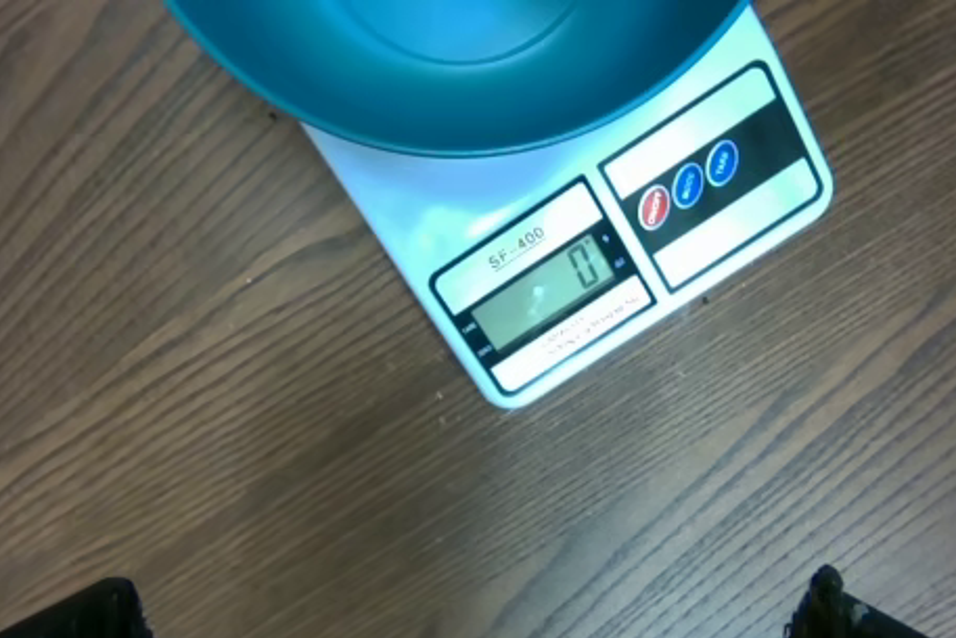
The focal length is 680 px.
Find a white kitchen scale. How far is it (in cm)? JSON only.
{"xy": [557, 241], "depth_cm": 24.8}
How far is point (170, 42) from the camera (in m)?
0.254
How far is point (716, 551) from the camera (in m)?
0.292
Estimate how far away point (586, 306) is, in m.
0.256
